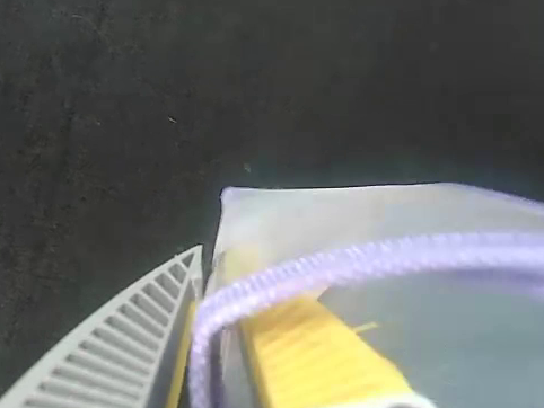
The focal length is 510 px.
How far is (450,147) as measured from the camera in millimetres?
278

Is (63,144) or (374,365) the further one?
(63,144)

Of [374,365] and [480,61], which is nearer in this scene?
[374,365]

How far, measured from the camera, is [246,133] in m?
0.266

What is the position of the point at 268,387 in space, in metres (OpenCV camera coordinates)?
(-0.001, 0.029, 0.082)

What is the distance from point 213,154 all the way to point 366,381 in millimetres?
196

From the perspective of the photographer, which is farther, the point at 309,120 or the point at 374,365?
the point at 309,120

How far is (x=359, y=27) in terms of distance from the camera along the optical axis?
0.876 feet

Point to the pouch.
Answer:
(457,310)

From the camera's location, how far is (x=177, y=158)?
0.263 m

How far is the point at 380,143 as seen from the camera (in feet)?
0.898

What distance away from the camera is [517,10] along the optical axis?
27.6 cm

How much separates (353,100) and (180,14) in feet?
0.330

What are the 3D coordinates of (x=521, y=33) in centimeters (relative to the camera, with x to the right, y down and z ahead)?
(13.8, -9.4, 27.8)

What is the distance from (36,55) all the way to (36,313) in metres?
0.129

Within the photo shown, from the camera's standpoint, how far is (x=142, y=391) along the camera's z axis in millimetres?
85

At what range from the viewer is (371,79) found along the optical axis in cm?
27.0

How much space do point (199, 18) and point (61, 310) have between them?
0.539ft
